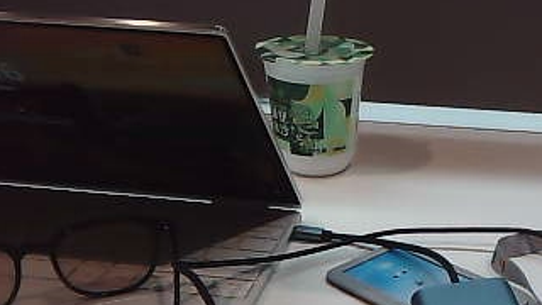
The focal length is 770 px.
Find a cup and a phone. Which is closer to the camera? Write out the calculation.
Cup: pixel (314, 90), depth: about 57.3 cm
Phone: pixel (385, 278), depth: about 46.8 cm
Compare the depths: 46.8 < 57.3
Closer to the camera: phone
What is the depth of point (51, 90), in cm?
42.3
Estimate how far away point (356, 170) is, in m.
0.635
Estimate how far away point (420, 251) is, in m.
0.495
